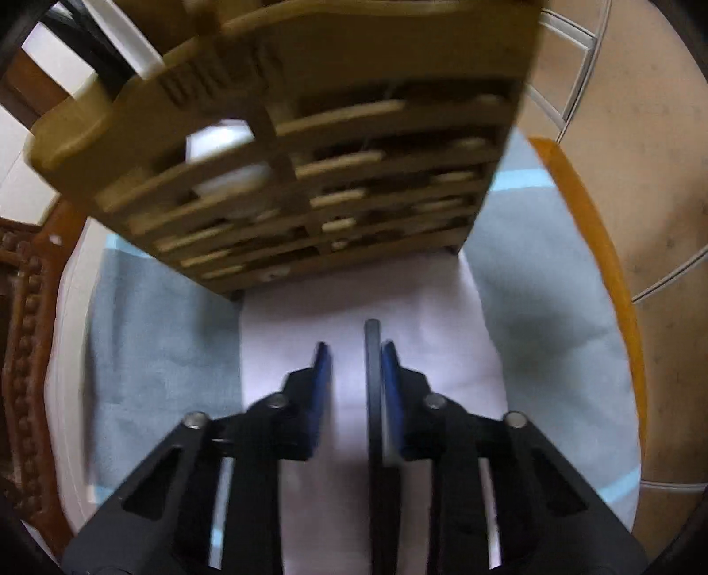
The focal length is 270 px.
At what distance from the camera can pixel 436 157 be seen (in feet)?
0.25

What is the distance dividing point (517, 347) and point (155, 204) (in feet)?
0.56

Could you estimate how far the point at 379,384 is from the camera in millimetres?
127

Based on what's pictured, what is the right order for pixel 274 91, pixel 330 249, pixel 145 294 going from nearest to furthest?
pixel 274 91 → pixel 330 249 → pixel 145 294

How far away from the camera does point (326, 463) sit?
0.11 m

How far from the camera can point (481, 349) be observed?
0.420ft

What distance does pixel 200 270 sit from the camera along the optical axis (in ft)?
0.37

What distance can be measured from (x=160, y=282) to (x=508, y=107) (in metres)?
0.23

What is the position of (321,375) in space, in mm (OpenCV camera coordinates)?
(-14, 40, 108)

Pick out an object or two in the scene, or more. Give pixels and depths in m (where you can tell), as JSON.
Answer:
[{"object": "wooden utensil holder", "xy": [309, 155]}, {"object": "striped cloth", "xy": [155, 345], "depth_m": 0.153}]

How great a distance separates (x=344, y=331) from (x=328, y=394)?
3.5 cm

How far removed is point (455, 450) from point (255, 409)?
0.06m

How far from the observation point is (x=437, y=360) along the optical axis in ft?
0.43

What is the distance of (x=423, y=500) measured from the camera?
3.91 inches

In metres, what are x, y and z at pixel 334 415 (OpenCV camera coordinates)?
(-0.010, 0.069, 0.126)

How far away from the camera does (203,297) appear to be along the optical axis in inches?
6.48

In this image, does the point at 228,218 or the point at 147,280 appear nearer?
the point at 228,218

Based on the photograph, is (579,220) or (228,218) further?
(579,220)
